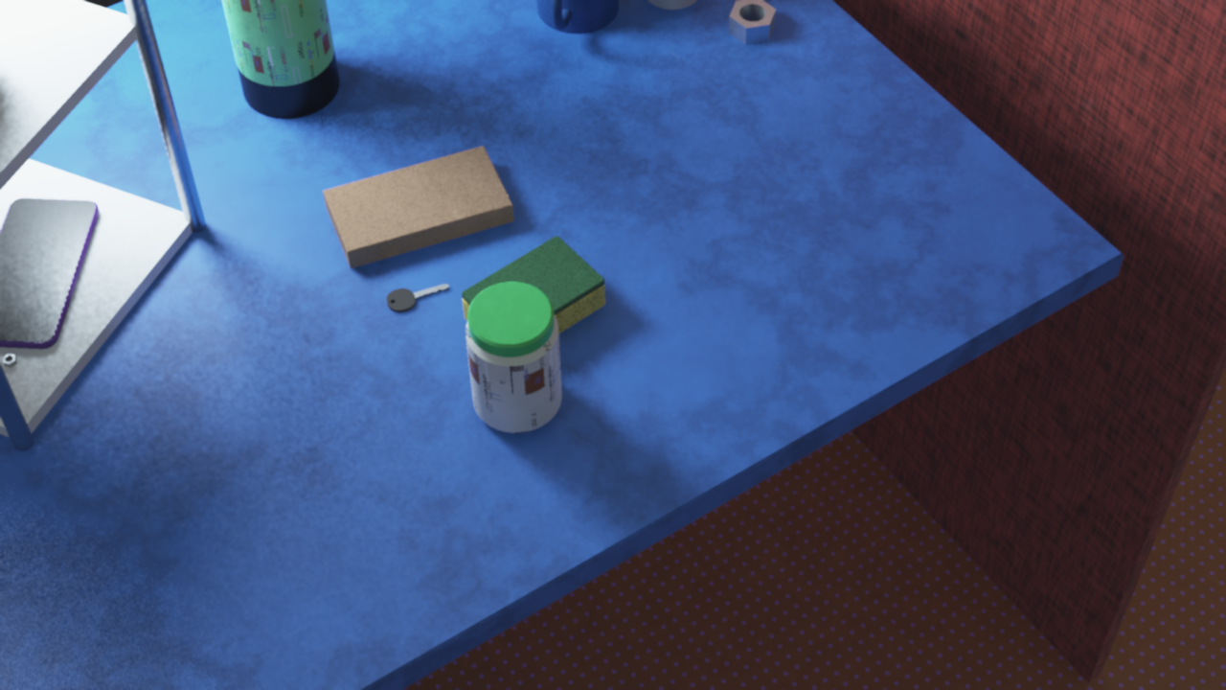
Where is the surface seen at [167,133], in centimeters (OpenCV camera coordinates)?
(-35.7, -16.9, 146.0)

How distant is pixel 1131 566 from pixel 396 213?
1.027 m

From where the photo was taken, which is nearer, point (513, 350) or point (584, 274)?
point (513, 350)

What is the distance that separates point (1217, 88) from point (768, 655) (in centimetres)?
100.4

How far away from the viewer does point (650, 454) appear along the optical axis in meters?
1.402

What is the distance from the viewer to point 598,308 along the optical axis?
149.0cm

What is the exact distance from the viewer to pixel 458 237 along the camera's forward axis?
5.067ft

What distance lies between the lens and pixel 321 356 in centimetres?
146.5

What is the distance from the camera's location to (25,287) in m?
1.487

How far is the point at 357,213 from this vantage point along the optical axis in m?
1.535

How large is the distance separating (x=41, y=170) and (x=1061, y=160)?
995 mm

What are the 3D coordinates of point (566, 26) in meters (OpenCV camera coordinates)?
(-0.043, -0.292, 1.675)

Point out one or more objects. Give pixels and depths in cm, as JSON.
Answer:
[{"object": "nut", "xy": [749, 14], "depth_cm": 171.0}, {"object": "box", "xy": [418, 206], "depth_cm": 153.9}]

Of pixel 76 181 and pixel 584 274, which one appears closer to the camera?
pixel 584 274

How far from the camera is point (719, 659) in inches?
91.71

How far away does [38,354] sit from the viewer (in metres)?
1.454

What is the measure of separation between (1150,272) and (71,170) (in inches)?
40.90
